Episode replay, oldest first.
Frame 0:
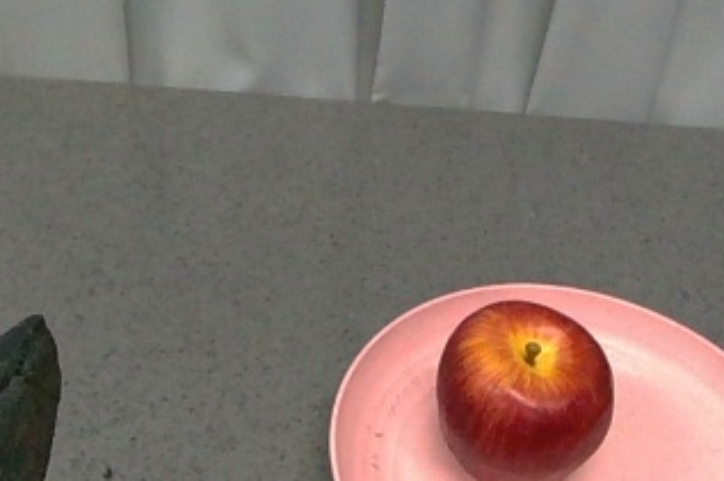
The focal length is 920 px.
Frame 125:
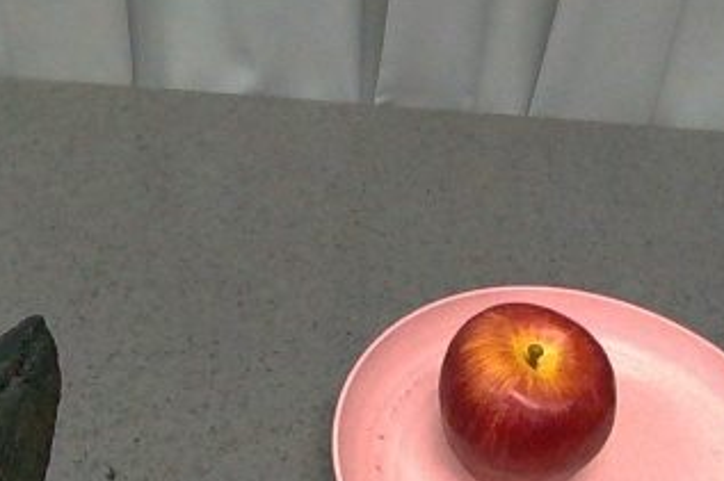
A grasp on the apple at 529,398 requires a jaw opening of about 0.081m.
